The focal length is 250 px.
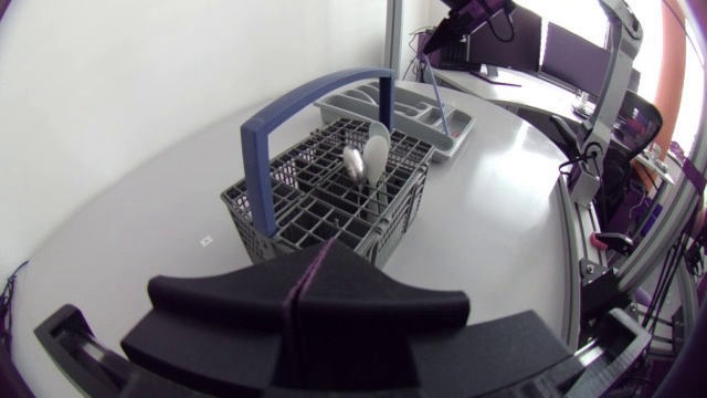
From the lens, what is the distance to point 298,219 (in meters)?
0.200

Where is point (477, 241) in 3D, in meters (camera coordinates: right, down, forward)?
(0.198, 0.090, 0.325)

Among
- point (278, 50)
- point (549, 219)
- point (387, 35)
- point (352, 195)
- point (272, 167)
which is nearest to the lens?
point (352, 195)

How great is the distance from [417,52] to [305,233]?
1.648 meters

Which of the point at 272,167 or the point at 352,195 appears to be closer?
the point at 352,195

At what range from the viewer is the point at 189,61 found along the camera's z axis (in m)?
0.519

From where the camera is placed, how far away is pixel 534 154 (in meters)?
0.540

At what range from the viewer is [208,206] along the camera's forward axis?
383mm

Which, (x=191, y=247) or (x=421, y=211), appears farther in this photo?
(x=421, y=211)

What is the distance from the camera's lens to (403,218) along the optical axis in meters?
0.284

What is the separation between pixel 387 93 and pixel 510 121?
683mm

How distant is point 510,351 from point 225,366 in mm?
50

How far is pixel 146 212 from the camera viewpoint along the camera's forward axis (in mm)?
362

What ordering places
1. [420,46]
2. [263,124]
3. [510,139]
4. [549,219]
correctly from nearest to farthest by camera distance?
[263,124], [549,219], [510,139], [420,46]

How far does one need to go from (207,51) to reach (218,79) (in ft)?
0.306

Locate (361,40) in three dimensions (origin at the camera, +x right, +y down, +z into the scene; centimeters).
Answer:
(9.5, -71.7, 114.1)

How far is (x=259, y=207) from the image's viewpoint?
0.170 meters

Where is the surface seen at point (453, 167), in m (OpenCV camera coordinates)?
(0.225, -0.026, 0.477)

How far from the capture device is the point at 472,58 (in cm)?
108.8

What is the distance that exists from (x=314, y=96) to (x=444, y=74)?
128.2cm

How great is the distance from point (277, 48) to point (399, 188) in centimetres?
74.9

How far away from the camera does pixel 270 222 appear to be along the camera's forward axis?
17.8 centimetres
